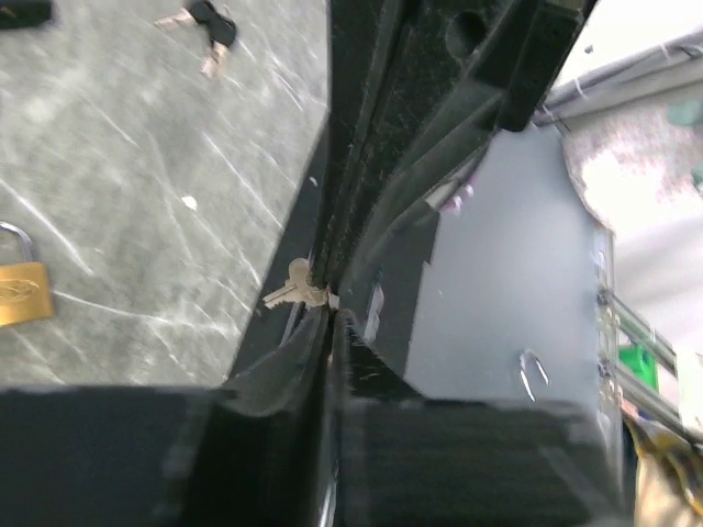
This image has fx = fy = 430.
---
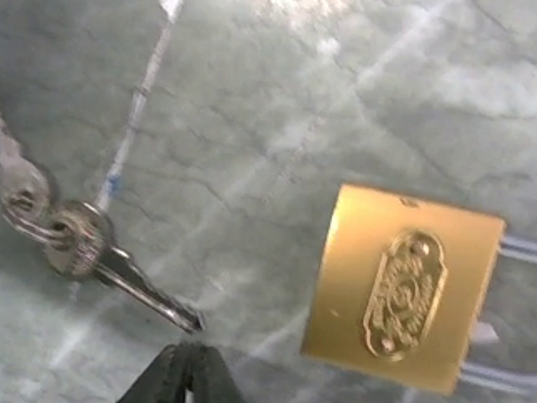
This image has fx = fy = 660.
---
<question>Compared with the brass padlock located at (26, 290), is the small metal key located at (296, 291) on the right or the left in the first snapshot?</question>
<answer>right</answer>
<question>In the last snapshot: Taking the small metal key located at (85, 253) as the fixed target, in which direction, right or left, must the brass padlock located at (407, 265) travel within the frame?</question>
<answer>left</answer>
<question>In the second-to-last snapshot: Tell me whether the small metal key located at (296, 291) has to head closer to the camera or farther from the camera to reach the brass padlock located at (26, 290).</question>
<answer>farther</answer>
